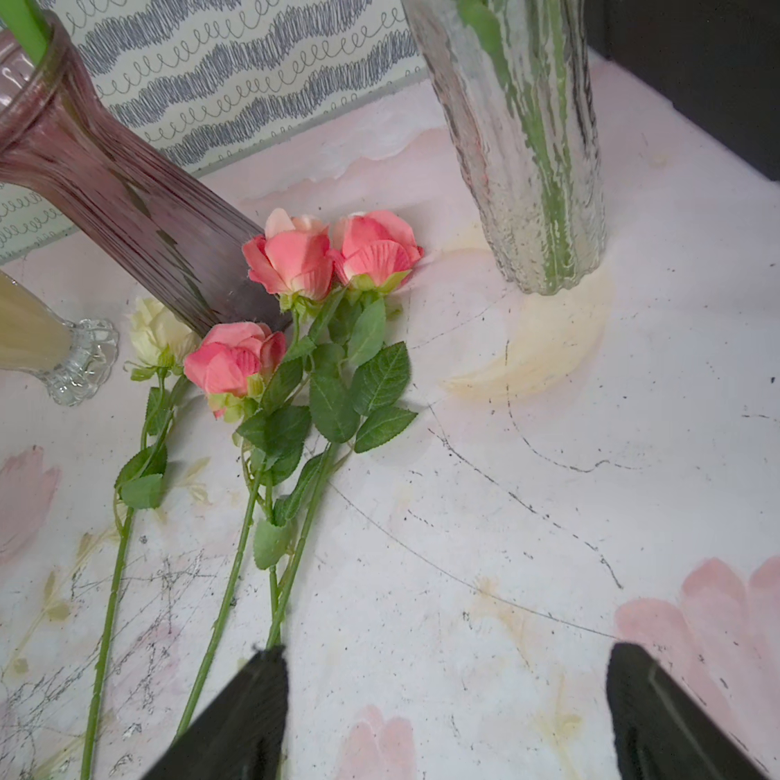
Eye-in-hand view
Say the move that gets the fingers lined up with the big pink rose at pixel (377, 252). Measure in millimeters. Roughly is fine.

52 left / 28 up

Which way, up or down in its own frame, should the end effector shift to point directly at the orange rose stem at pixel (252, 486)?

down

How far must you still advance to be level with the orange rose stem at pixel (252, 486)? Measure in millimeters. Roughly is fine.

220

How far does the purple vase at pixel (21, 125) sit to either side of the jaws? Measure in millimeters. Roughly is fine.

211 left

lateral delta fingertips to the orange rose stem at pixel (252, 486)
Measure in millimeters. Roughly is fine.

143 left

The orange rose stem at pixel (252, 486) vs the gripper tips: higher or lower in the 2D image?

higher

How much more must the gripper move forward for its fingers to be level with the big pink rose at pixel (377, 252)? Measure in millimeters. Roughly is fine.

299

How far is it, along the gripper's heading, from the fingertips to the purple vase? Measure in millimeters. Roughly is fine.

199

